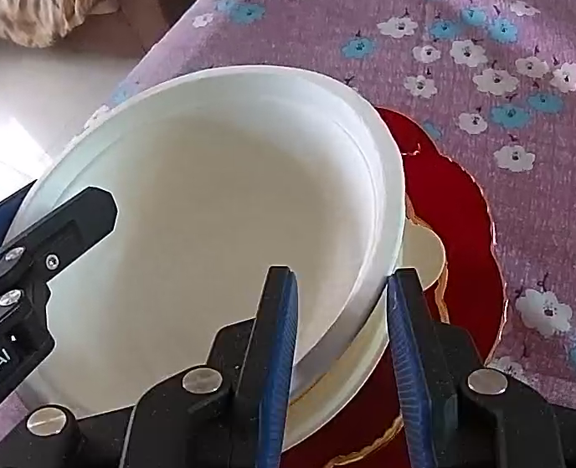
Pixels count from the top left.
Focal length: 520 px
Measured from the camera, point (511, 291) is 0.218 m away.
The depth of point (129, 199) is 0.203 m.
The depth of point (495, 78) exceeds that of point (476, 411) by 0.210 m.
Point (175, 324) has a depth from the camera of 0.185 m.
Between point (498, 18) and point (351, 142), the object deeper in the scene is point (498, 18).
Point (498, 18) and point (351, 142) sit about 0.211 m from each other.
